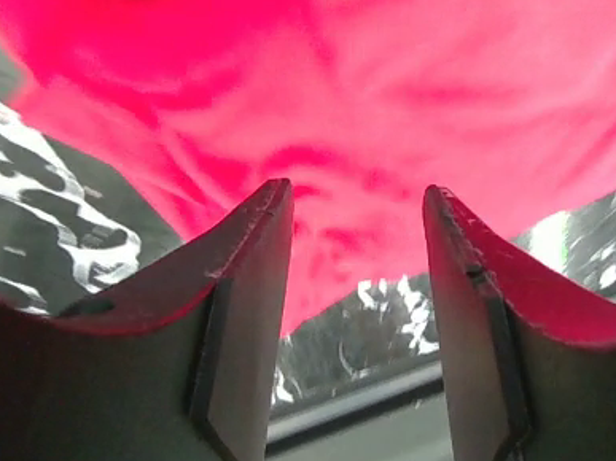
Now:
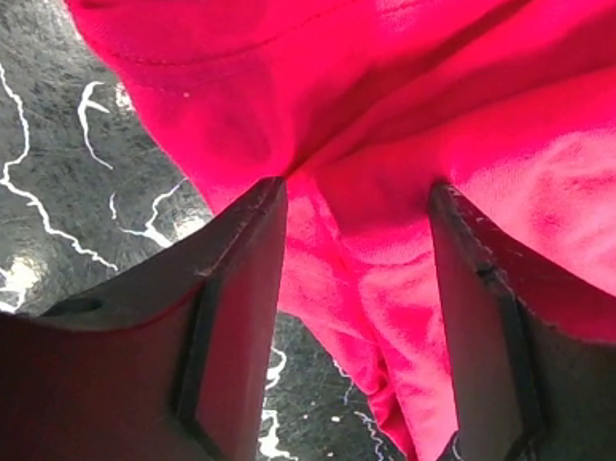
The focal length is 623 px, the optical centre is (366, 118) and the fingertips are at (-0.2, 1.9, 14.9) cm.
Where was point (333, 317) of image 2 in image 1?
[152, 172]
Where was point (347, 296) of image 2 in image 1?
[167, 148]
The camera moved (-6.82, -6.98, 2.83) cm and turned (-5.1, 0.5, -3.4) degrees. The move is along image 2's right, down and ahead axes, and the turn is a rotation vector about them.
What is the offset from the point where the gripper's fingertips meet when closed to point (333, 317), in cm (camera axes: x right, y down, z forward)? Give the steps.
In image 1: (152, 172)
Lens distortion: small
With the camera's turn undone = (152, 172) rotated by (5.1, -0.5, 3.4) degrees = (145, 104)
Parallax in y = 104 - 317 = -213 px
Pixels from centre = 104 - 118 = -14 px
Depth = (focal length * move down - pixels from centre * move ahead) / parallax = (623 * (-6.98) - (-14) * 2.83) / (-213) = (-4348.54 - (-39.62)) / (-213) = -4308.92 / (-213) = 20.2 cm
Right of the camera = (x - centre x) * depth / focal length = (333 - 366) * 20.2 / 623 = -1.1 cm
Down from the camera = (y - centre y) * depth / focal length = (317 - 118) * 20.2 / 623 = 6.5 cm
From the fingertips = (right, down, depth) - fingertips = (-1.1, 6.5, 20.2) - (-0.2, 1.9, 14.9) = (-0.9, 4.6, 5.3) cm
Would closing now pinch that exact spot? no
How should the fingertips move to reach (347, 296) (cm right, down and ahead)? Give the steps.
In image 1: (167, 148)
Lens distortion: small
With the camera's turn undone = (167, 148) rotated by (5.1, -0.5, 3.4) degrees = (161, 80)
Parallax in y = 80 - 296 = -216 px
Pixels from centre = 80 - 118 = -38 px
Depth = (focal length * move down - pixels from centre * move ahead) / parallax = (623 * (-6.98) - (-38) * 2.83) / (-216) = (-4348.54 - (-107.54)) / (-216) = -4241 / (-216) = 19.6 cm
Right of the camera = (x - centre x) * depth / focal length = (347 - 366) * 19.6 / 623 = -0.6 cm
Down from the camera = (y - centre y) * depth / focal length = (296 - 118) * 19.6 / 623 = 5.6 cm
From the fingertips = (right, down, depth) - fingertips = (-0.6, 5.6, 19.6) - (-0.2, 1.9, 14.9) = (-0.4, 3.7, 4.7) cm
Would closing now pinch that exact spot? no
